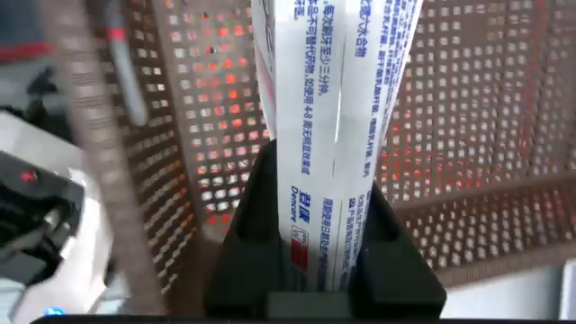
Looking at the surface at (48, 139) and the surface at (168, 111), what sits nearer the lens is the surface at (168, 111).
In this image, the depth of the surface at (25, 161) is roughly 60.2 cm.
The vector from the surface at (186, 24) to the surface at (48, 139) has a length of 57.4 cm.
Judging by eye, the surface at (46, 125) is 64.1 cm from the camera.
Measured from the camera, the farther of the surface at (186, 24) and the surface at (31, 184) is the surface at (31, 184).
In this image, the depth of the surface at (180, 31) is roughly 22.4 cm.
The distance of the surface at (168, 111) from the surface at (31, 184) is about 60.1 cm.
